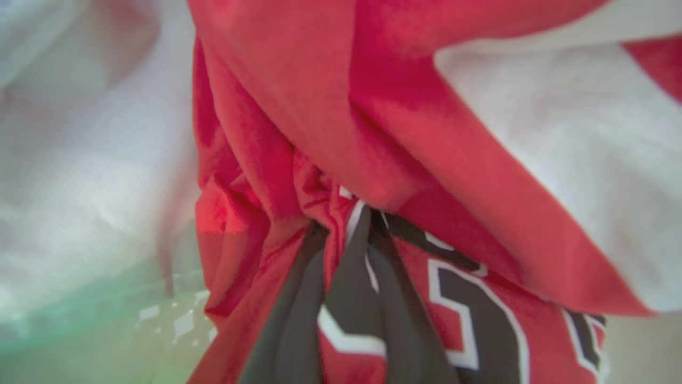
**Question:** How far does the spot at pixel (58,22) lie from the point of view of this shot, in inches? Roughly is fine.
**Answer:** 5 inches from the camera.

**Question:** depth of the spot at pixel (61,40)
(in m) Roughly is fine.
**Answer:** Its depth is about 0.14 meters.

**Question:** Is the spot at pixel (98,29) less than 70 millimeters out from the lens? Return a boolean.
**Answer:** false

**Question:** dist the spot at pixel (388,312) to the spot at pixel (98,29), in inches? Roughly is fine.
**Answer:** ~8 inches

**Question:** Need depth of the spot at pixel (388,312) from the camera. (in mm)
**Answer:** That's 68 millimeters.

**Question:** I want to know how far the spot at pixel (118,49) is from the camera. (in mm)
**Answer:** Maybe 147 millimeters.

